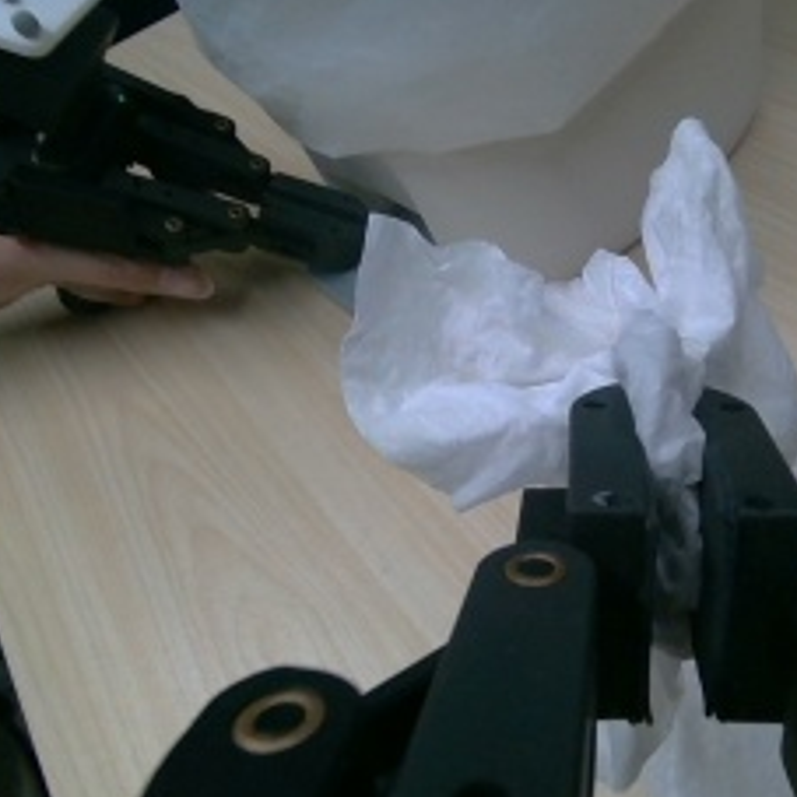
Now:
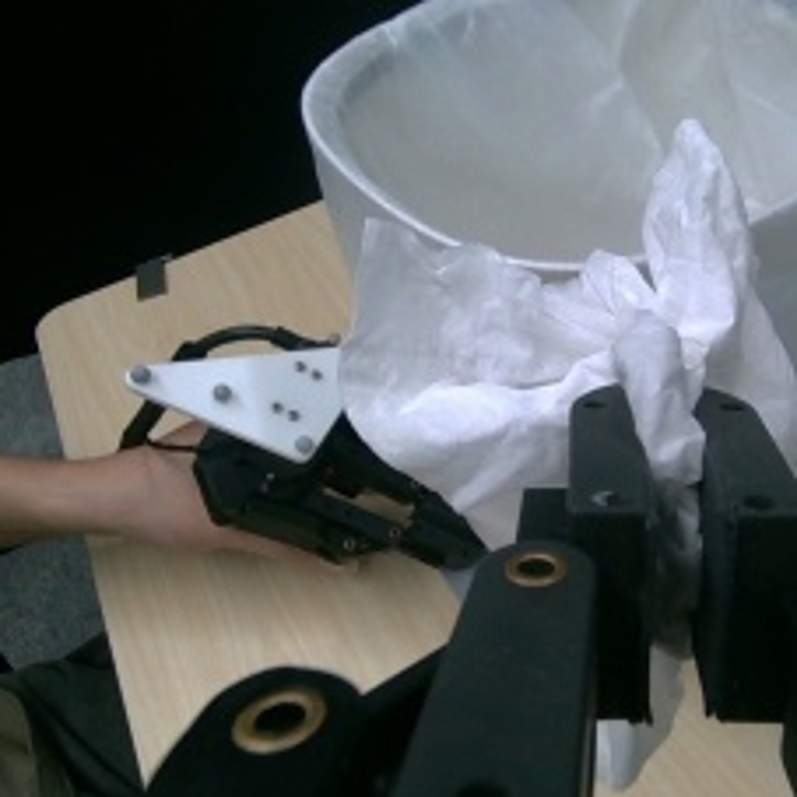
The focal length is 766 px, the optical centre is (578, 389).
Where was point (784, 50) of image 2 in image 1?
out of view
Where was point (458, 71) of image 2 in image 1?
out of view
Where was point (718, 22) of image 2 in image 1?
out of view
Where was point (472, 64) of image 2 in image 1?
out of view
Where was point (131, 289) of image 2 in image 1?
out of view
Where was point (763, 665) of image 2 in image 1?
on the gripper
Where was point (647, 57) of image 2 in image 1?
out of view
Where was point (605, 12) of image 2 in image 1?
out of view
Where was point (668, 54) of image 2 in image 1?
out of view
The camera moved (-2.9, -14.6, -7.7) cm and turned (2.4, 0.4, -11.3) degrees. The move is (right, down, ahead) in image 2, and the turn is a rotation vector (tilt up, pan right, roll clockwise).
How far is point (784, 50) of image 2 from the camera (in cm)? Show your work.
In image 1: out of view, so can't triangulate
Depth by eye ≈ 30.4 cm
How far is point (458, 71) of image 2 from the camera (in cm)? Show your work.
In image 1: out of view, so can't triangulate
Depth by eye ≈ 30.2 cm
